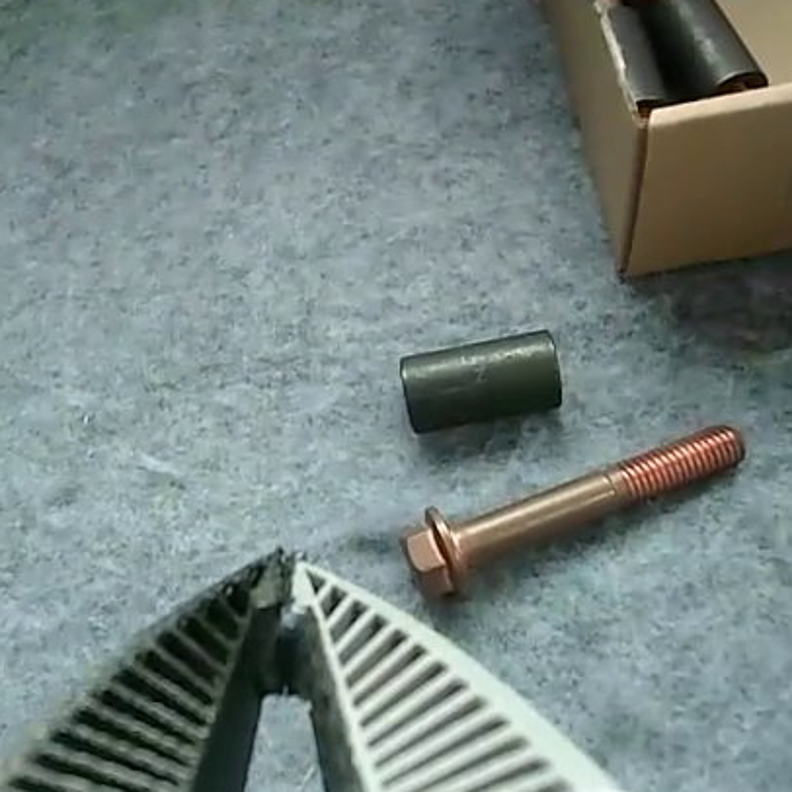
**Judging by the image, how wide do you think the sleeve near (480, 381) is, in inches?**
It's about 0.7in across.

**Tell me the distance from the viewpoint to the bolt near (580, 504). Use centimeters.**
The bolt near (580, 504) sits about 18.4cm away.

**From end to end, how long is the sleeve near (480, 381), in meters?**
It measures roughly 0.034m.

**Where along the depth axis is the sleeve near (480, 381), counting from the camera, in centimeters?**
The camera is 19.4cm from the sleeve near (480, 381).

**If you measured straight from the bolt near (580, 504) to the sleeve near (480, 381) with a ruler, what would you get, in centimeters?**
Approximately 3.4cm.

